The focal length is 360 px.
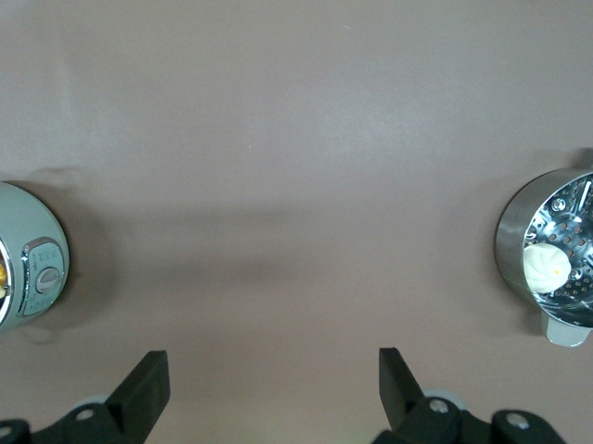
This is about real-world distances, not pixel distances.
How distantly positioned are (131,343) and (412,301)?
0.508m

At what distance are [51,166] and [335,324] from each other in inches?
21.72

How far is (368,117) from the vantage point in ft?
1.826

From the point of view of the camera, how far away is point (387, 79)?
1.784 ft

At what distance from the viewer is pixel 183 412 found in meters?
0.670

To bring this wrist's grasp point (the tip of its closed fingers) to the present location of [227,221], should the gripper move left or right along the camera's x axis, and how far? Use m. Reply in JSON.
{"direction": "left", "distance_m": 0.108}

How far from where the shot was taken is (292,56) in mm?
545

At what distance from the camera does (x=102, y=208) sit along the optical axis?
605 millimetres

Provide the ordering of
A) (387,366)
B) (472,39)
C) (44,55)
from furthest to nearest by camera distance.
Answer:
1. (44,55)
2. (472,39)
3. (387,366)

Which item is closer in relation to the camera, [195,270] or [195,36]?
[195,36]

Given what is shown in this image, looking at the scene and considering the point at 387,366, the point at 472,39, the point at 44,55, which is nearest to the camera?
the point at 387,366

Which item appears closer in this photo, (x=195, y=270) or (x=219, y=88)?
(x=219, y=88)

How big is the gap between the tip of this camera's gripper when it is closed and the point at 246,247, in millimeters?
448

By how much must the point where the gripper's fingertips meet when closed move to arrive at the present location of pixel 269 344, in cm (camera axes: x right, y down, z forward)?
(-4.2, 15.5, 47.1)

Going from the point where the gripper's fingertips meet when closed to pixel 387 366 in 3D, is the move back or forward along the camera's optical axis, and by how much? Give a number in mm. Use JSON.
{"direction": "back", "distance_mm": 26}

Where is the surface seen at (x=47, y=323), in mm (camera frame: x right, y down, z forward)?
(-460, 183, 650)

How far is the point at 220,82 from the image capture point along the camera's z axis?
557 millimetres

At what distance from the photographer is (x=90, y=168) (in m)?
0.593

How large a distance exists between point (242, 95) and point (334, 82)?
14.5 cm

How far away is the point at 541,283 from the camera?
536 mm

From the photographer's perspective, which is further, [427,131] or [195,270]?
[195,270]

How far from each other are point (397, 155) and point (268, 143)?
0.671 feet

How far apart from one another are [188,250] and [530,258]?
1.790 feet

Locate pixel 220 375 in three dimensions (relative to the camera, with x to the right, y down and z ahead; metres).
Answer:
(-0.144, 0.277, 0.651)

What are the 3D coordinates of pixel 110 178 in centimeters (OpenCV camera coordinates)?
(-31.4, -7.6, 59.4)

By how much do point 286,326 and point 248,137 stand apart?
327 mm

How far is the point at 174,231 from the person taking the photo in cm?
60.6
